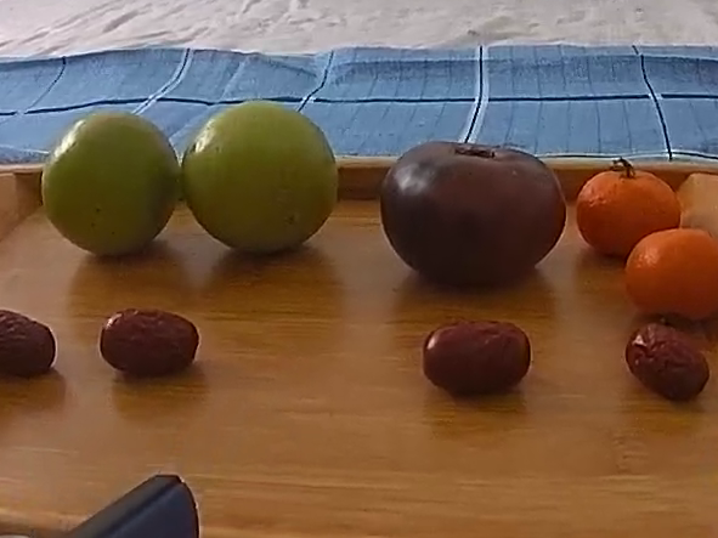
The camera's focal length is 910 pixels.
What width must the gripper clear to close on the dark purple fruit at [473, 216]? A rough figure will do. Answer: 7 cm wide.
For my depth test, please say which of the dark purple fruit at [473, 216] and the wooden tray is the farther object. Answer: The dark purple fruit is further.
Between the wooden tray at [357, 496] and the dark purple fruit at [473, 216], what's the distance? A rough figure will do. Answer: Close to 11 cm.
